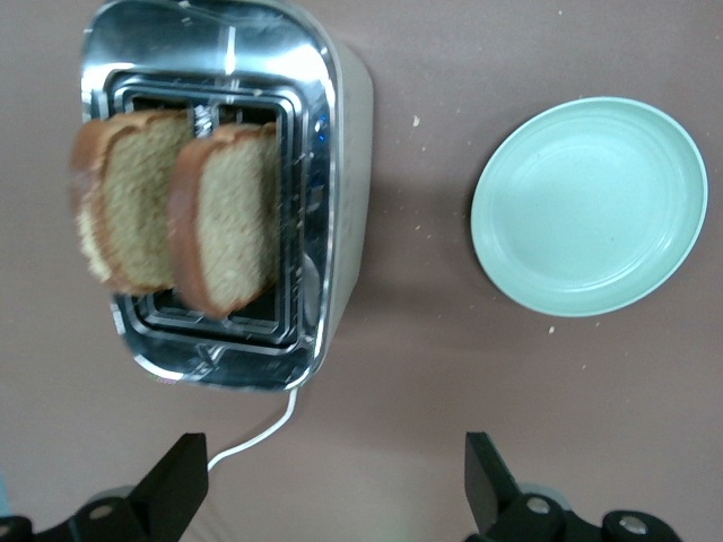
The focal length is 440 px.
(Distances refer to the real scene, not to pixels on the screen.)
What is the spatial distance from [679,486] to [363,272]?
44.9 cm

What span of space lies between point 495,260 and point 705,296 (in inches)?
8.38

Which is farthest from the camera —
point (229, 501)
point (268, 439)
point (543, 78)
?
point (229, 501)

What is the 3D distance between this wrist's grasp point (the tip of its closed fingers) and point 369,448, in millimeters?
415

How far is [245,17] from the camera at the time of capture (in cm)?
22.6

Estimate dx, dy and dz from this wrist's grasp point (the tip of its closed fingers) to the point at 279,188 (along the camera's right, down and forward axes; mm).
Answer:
(-41, -114, 94)

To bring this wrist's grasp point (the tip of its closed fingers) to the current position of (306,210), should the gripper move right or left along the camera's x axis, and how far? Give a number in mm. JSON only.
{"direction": "left", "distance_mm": 25}

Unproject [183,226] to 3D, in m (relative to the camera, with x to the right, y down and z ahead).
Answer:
(-0.092, -0.025, 0.221)

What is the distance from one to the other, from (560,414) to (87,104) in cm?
52.4

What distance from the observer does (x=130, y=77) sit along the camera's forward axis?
244 mm

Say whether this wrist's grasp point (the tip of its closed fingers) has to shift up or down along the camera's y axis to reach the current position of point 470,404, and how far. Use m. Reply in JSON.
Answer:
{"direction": "down", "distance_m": 0.088}

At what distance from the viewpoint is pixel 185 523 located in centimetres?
13.1

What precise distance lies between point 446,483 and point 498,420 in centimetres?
11.6

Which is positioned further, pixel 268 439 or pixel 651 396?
pixel 268 439

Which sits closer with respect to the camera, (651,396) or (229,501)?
(651,396)

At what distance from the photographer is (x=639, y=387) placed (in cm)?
47.2

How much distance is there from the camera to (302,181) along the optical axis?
254 mm

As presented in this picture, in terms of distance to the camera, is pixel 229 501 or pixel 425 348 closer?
pixel 425 348

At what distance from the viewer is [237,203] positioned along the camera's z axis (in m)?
0.251

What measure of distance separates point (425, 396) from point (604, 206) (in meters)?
0.278

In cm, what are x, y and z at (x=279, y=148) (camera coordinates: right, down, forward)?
(-4.9, -7.3, 25.0)

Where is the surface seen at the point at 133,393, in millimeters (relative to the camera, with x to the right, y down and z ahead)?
(-303, 154, 567)

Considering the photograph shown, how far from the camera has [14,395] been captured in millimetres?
595

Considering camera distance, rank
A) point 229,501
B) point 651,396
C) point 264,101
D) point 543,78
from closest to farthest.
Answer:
point 264,101
point 543,78
point 651,396
point 229,501

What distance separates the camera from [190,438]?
14.1 cm

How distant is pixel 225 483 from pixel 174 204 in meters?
0.512

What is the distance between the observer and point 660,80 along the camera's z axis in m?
0.371
